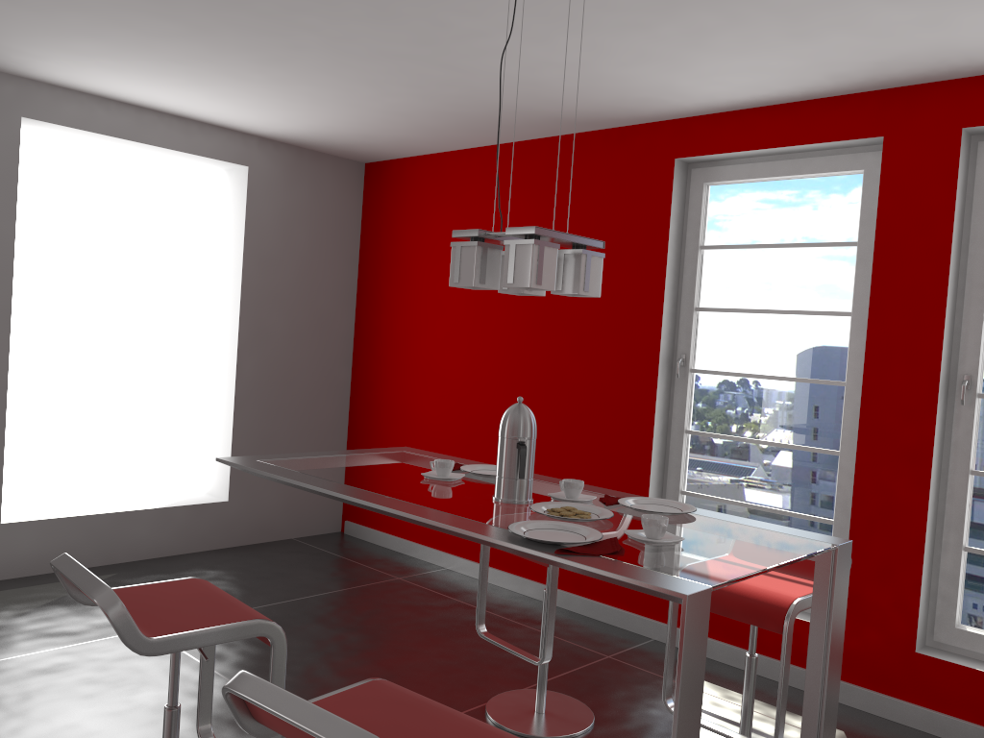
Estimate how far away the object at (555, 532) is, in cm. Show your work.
Edges: (508, 526), (602, 538)
True size: about 21.4 cm
Size in pixels = sqrt((602 - 508)^2 + (538 - 526)^2) = 95 px
Focal length: about 850 px
Depth = focal length * true size / size in pixels = 850 * 21.4 / 95 = 191.5 cm
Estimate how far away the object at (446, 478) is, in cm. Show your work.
Edges: (421, 474), (464, 476)
True size: about 13.3 cm
Size in pixels = sqrt((464 - 421)^2 + (476 - 474)^2) = 43 px
Depth = focal length * true size / size in pixels = 850 * 13.3 / 43 = 262.9 cm
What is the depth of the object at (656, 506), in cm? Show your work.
Edges: (618, 502), (696, 508)
True size: about 21.4 cm
Size in pixels = sqrt((696 - 618)^2 + (508 - 502)^2) = 78 px
Depth = focal length * true size / size in pixels = 850 * 21.4 / 78 = 233.2 cm
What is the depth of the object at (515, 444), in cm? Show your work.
Edges: (520, 396), (513, 503)
True size: about 29.3 cm
Size in pixels = sqrt((520 - 513)^2 + (503 - 396)^2) = 107 px
Depth = focal length * true size / size in pixels = 850 * 29.3 / 107 = 232.8 cm
